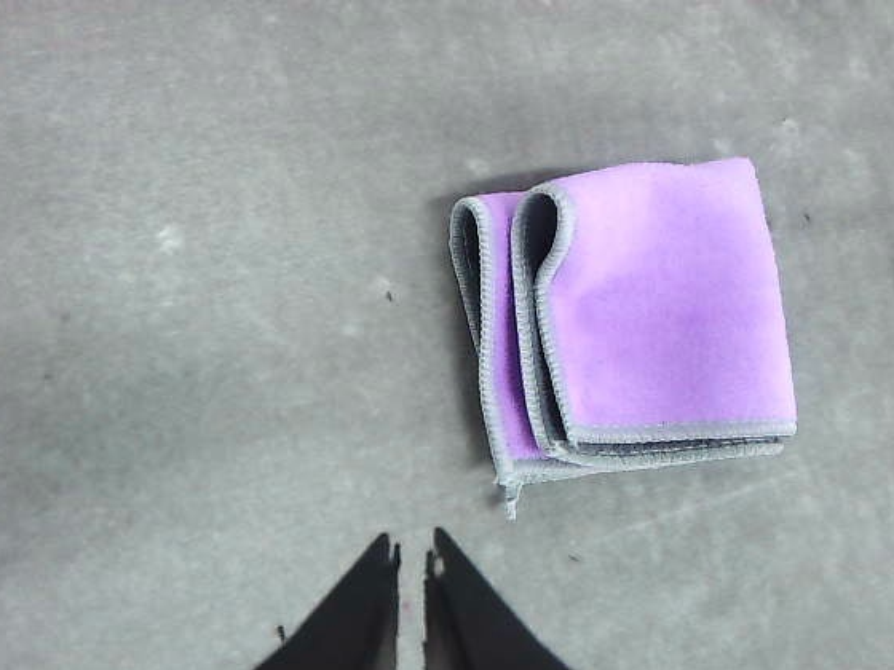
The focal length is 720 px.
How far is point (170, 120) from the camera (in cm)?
26.5
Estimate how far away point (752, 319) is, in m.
0.298
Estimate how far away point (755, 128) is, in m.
0.359
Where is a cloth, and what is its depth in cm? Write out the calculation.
Pixel: (645, 311)
Opposite edges: (595, 171), (655, 468)
Apparent size = √((655 − 595)² + (468 − 171)²) = 303 px
Actual size ≈ 11.8 cm
Distance from the camera = focal length × actual size ÷ apparent size = 720 × 11.8 ÷ 303 = 28.0 cm
